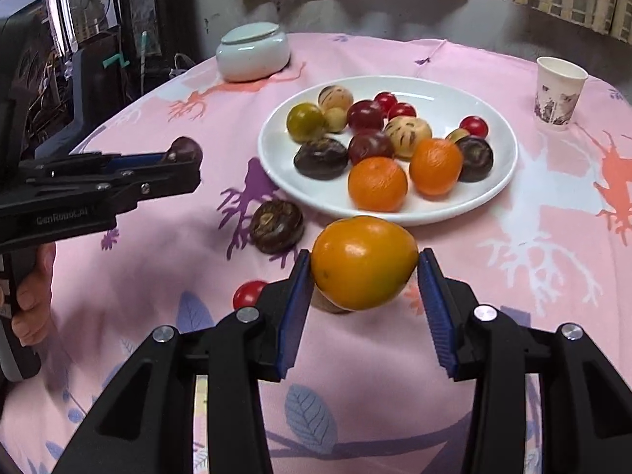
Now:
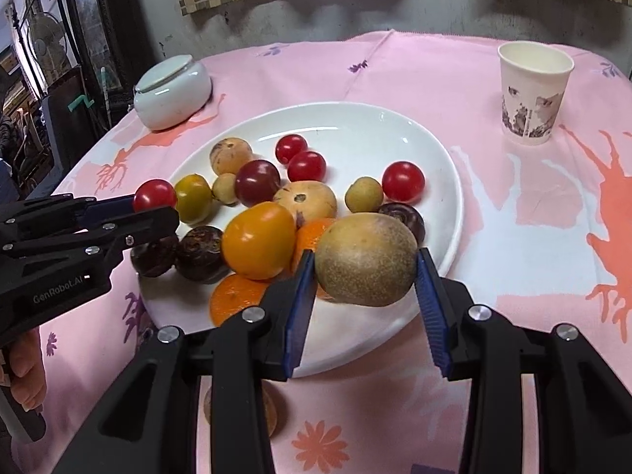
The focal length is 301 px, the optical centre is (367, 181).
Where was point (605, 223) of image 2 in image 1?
[605, 179]
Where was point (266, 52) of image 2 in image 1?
[334, 38]
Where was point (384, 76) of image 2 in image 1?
[445, 71]
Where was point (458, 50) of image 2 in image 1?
[499, 62]
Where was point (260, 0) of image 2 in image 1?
out of view
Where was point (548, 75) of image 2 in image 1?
[571, 79]
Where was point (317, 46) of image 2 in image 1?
[382, 41]
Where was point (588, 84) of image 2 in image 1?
[598, 101]
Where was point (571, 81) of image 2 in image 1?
[584, 93]
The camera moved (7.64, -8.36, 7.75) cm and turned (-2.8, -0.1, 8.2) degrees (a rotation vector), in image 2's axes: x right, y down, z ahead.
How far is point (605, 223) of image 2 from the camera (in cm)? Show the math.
Same point in image 1: (605, 179)
Lens distortion: too large to triangulate
Estimated depth ≈ 17.4 cm
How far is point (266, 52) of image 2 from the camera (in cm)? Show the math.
Same point in image 1: (334, 38)
Lens distortion: too large to triangulate
Estimated depth ≈ 52.2 cm
